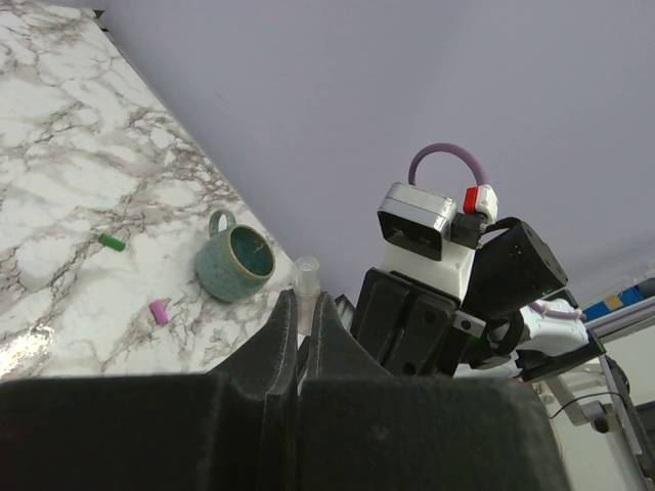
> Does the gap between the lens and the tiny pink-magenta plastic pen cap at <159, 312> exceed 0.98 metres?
no
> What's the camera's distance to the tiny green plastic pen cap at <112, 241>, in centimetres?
51.3 centimetres
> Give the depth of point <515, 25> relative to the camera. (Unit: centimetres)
62.4 centimetres
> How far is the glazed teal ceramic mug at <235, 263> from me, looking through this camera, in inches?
21.9 inches
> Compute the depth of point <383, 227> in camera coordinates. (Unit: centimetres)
25.3 centimetres
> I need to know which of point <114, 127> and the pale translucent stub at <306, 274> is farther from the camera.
point <114, 127>
